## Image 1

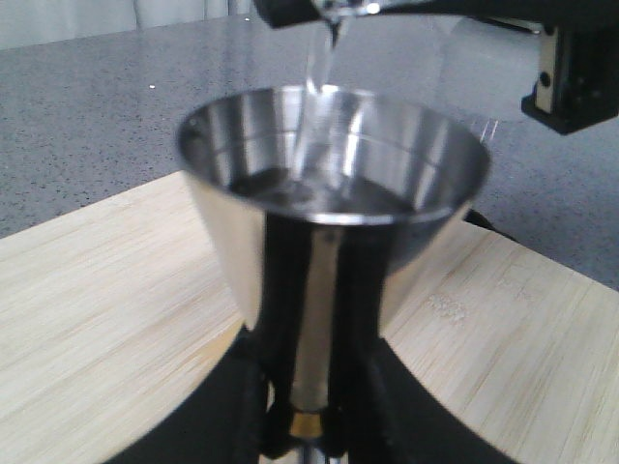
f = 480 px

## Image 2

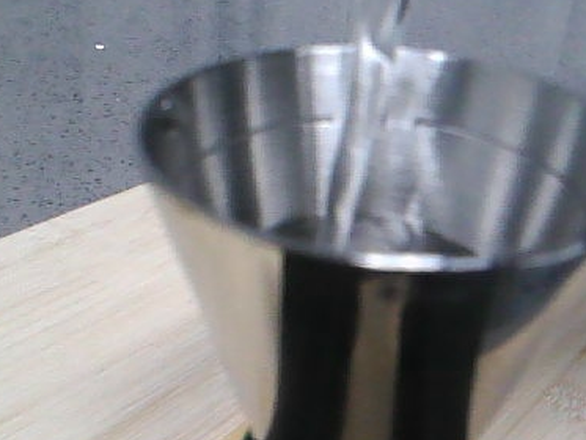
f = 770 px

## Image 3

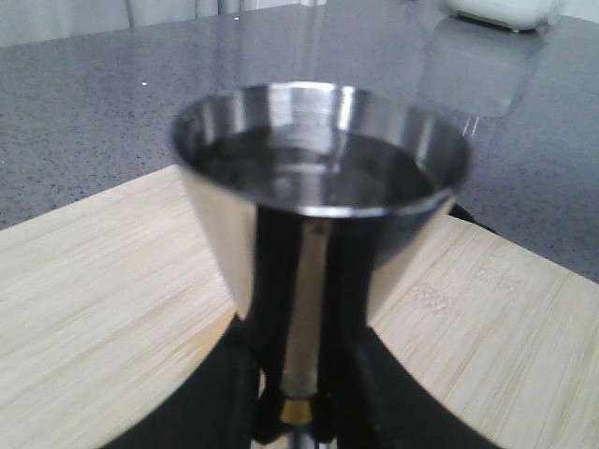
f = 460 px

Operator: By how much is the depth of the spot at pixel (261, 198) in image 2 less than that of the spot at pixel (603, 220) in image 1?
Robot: 0.270 m
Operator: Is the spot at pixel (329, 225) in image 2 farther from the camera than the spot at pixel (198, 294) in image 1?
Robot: no
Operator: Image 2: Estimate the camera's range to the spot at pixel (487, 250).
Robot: approx. 0.095 m
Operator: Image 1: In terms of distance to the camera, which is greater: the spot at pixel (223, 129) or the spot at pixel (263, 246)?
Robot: the spot at pixel (223, 129)
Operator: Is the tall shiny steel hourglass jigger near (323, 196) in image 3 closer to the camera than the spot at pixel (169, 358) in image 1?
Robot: yes
